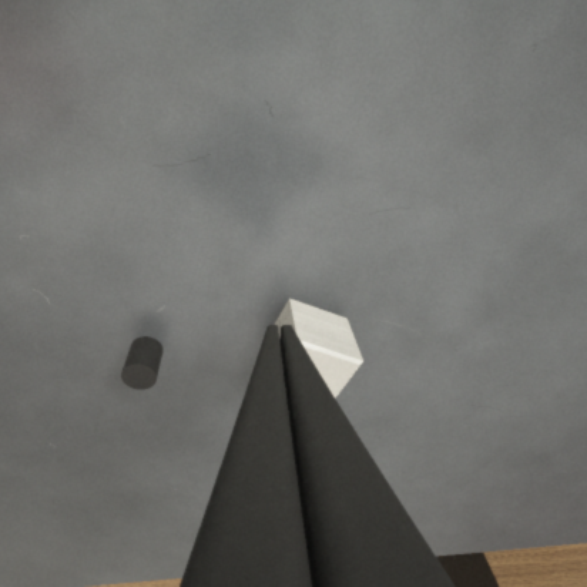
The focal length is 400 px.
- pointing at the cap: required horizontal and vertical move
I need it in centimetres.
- 5.1 centimetres left and 3.3 centimetres down
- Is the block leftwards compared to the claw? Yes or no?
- No
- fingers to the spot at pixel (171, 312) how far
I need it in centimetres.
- Around 6.1 centimetres
